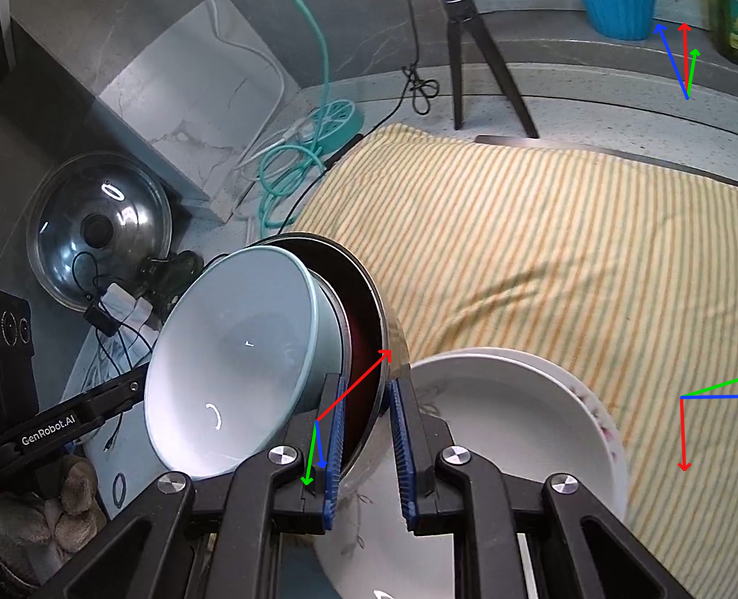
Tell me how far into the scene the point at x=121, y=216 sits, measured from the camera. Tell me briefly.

Looks like 0.547 metres.

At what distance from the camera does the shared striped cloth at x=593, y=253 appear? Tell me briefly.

I'd say 0.240 metres.

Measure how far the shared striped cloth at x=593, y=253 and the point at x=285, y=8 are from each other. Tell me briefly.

My estimate is 0.568 metres.

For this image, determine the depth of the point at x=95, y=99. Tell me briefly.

Roughly 0.351 metres.

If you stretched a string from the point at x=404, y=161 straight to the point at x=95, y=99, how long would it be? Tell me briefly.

About 0.462 metres.

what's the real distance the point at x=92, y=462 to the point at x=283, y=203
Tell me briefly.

My estimate is 0.601 metres.

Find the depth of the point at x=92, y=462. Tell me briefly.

0.476 metres from the camera.

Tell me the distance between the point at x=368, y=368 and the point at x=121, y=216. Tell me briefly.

They're about 0.646 metres apart.

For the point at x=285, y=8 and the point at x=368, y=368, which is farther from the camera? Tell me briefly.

My answer is the point at x=285, y=8.

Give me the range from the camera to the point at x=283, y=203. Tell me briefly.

Maybe 0.522 metres.

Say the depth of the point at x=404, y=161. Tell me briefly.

Its depth is about 0.390 metres.

